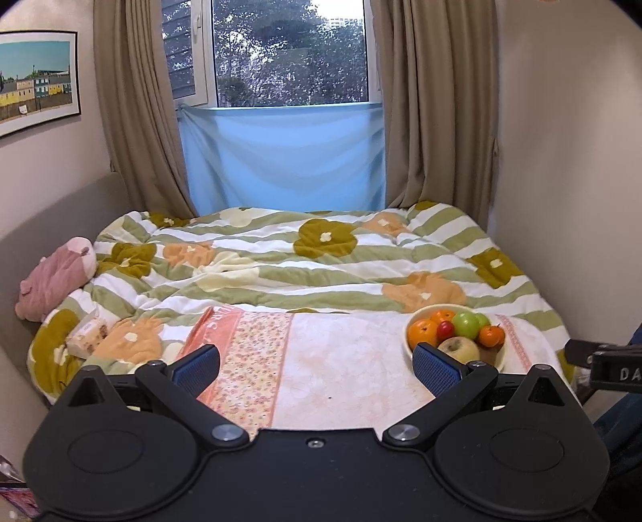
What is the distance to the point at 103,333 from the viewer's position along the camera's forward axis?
776 mm

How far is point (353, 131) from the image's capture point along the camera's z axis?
1.509 meters

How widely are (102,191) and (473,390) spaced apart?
172.7 cm

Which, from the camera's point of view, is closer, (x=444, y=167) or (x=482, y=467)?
(x=482, y=467)

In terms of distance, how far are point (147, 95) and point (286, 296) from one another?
1300mm

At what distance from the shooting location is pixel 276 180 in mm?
1644

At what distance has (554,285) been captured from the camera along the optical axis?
3.213ft

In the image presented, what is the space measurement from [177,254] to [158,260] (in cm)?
8.6

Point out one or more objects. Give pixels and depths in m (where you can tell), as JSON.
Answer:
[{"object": "small packet", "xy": [87, 335], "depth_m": 0.698}, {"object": "striped quilt", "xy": [281, 261], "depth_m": 1.134}, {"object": "pink plush toy", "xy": [55, 280]}]

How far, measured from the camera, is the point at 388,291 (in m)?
0.956

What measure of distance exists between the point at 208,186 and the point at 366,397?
1.599 m

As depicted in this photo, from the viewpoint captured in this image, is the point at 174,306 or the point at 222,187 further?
the point at 222,187

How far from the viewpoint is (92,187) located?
3.812 ft

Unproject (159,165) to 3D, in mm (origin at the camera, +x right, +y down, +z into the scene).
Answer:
(-870, -626, 1406)

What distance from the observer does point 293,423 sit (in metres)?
0.403

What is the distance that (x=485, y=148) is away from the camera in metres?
1.312

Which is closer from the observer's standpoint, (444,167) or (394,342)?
(394,342)

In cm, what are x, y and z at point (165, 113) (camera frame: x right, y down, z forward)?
(-80.9, -88.4, 128.3)
